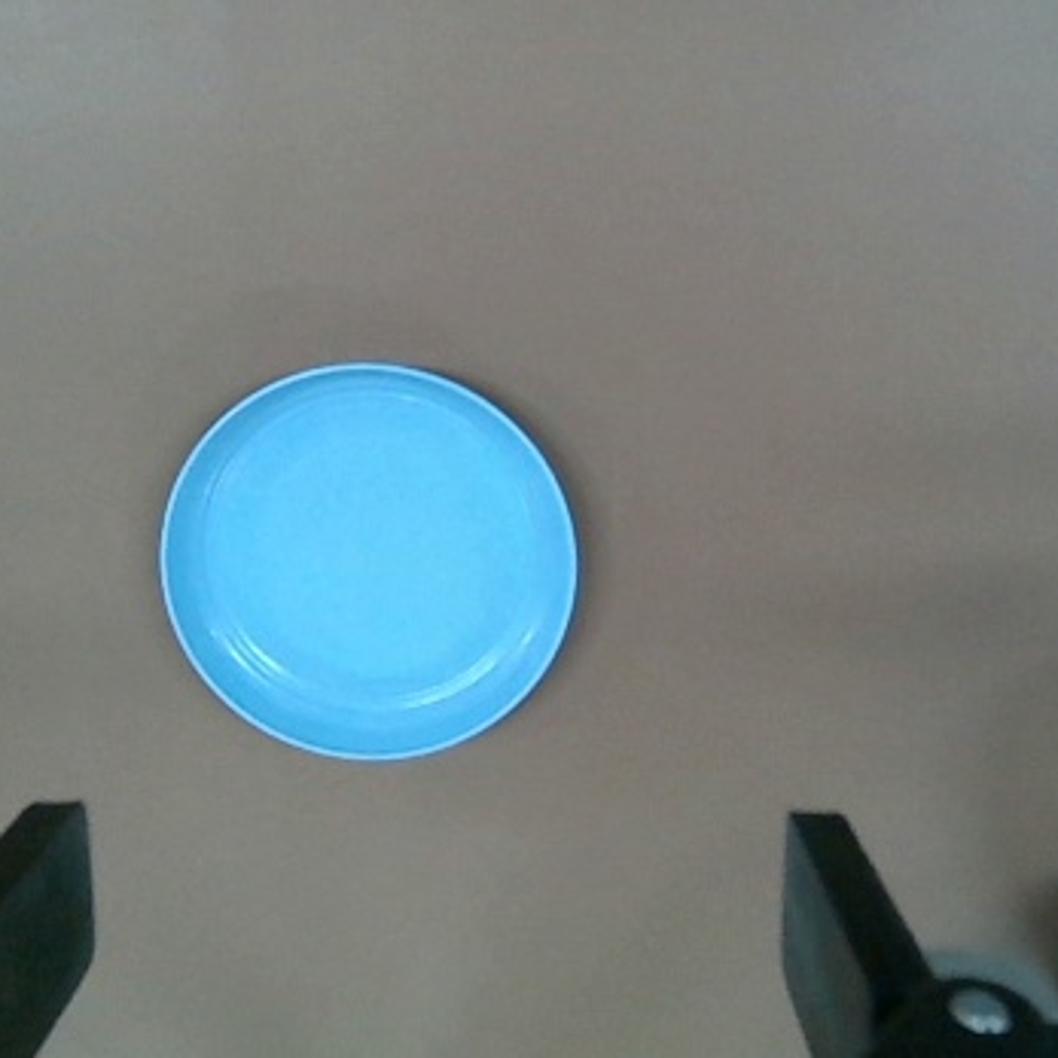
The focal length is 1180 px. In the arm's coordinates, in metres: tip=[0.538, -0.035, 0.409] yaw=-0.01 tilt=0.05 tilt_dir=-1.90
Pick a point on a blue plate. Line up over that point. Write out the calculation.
Blue plate: pixel (367, 544)
Going straight down, the gripper lands at: (510, 391)
Gap right in the image ≈ -0.070 m
Gap up in the image ≈ -0.074 m
Image right, in the arm's axes = (cos(yaw), sin(yaw)) = (cos(-0.01), sin(-0.01)) = (1.000, -0.010)
Image up, in the arm's axes = (-sin(yaw), cos(yaw)) = (0.010, 1.000)
Move = gap right × image right + gap up × image up = -0.070 × (1.000, -0.010) + (-0.074) × (0.010, 1.000) = (-0.071, -0.073) m
Target = tip + move = (0.538, -0.035) + (-0.071, -0.073) = (0.467, -0.108) m
Length of the move = √((-0.071)² + (-0.073)²) = 0.102 m
Already lined up (within 0.02 m)? 0.102 ≥ 0.02, so no
